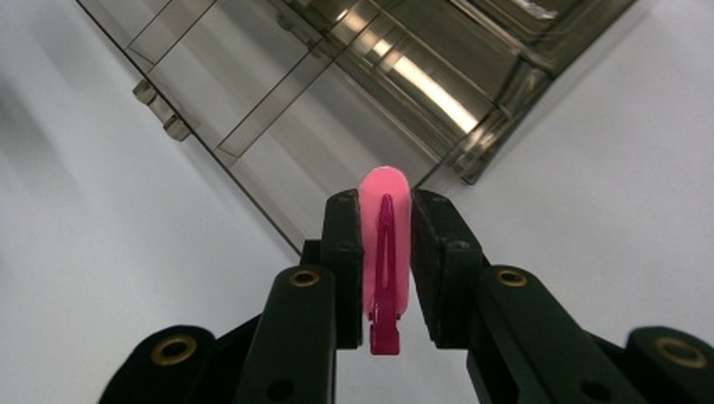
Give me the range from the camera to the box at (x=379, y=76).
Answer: ~201 millimetres
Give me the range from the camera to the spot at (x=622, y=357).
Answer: ~59 millimetres
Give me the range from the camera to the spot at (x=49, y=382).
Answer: ~192 millimetres
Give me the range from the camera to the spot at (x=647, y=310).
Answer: ~161 millimetres
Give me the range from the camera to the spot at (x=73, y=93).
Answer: ~229 millimetres
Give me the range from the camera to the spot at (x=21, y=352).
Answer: ~198 millimetres
